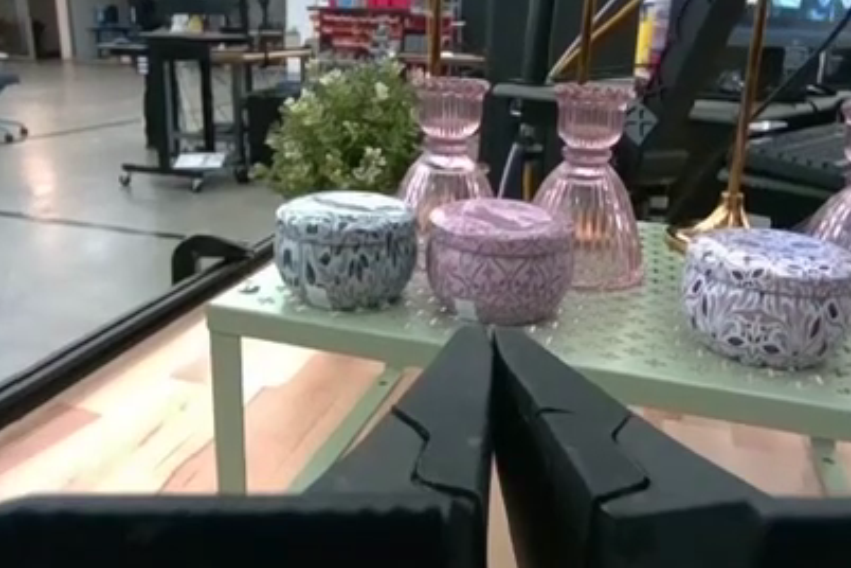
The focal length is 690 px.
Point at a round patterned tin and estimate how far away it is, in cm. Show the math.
Position in the image: (346, 238)
Edges: (276, 250), (415, 250)
Size in pixels = 415 - 276 = 139 px
True size: about 6.6 cm
Depth = focal length * true size / size in pixels = 690 * 6.6 / 139 = 32.8 cm
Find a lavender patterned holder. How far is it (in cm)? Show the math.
Position in the image: (500, 246)
Edges: (426, 262), (572, 262)
Size in pixels = 572 - 426 = 146 px
True size: about 6.7 cm
Depth = focal length * true size / size in pixels = 690 * 6.7 / 146 = 31.7 cm
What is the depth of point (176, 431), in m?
0.437
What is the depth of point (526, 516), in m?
0.081
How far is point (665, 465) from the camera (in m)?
0.063
